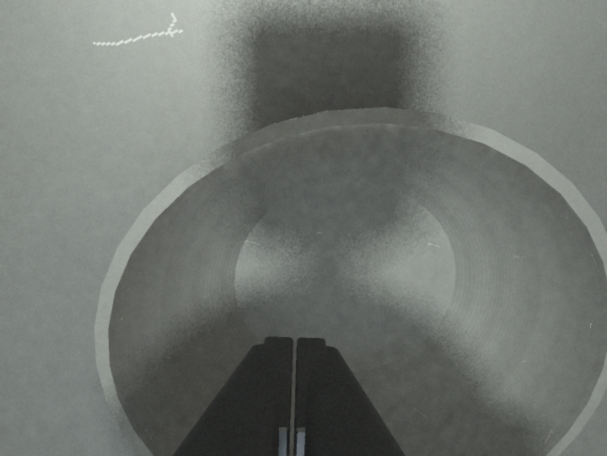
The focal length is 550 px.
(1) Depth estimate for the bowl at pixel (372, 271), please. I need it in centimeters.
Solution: 15.9
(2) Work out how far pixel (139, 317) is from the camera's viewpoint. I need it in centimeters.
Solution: 13.4
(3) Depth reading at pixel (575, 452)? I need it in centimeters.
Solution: 19.8
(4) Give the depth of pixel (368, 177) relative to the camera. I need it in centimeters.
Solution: 14.4
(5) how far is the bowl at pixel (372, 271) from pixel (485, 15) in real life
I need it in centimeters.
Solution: 7.3
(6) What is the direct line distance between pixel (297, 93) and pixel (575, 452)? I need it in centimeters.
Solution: 16.3
